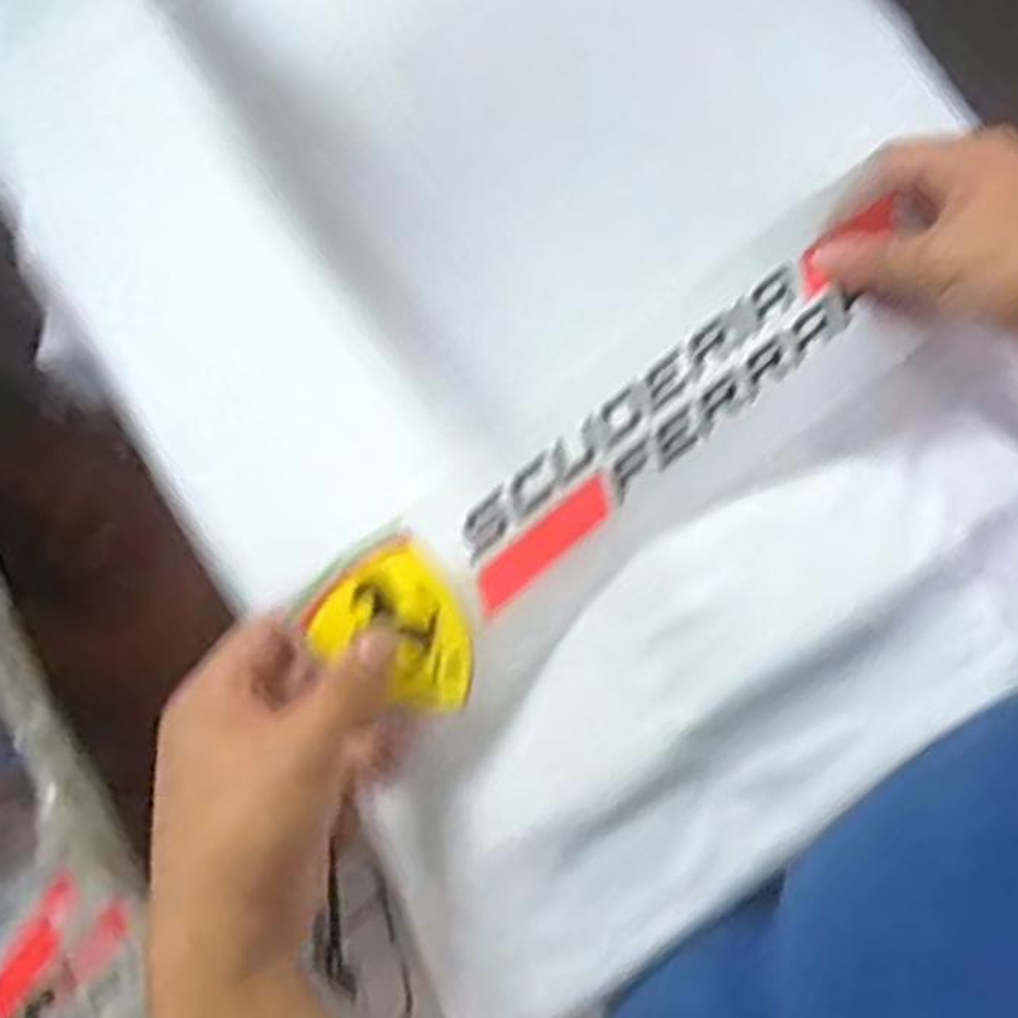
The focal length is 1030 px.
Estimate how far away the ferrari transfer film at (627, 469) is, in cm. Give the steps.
Edges: (388, 691), (899, 201)
Physical span ≈ 31.0 cm
Span in pixels = sqrt((899 - 388)^2 + (691 - 201)^2) = 708 px
Depth = focal length * physical span / span in pixels = 1030 * 31.0 / 708 = 45.1 cm
